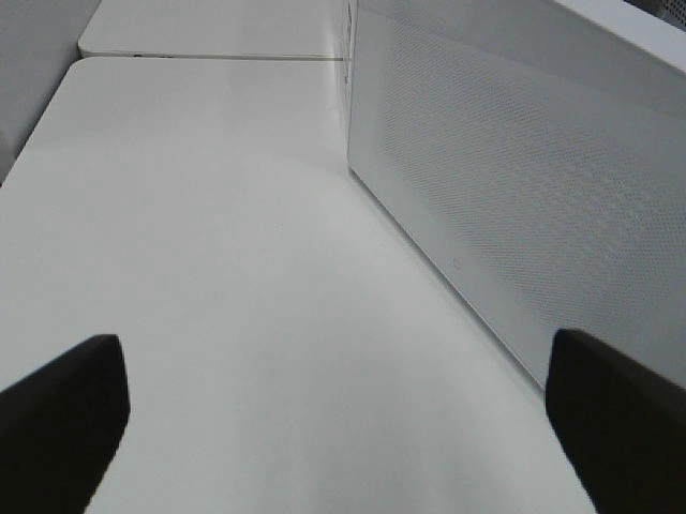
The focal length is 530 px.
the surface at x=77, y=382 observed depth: 9.8 cm
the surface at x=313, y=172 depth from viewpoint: 53.2 cm
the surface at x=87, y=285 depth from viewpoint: 43.4 cm
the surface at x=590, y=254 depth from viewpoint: 29.4 cm
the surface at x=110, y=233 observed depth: 47.2 cm
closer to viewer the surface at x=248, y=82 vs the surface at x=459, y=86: The surface at x=459, y=86
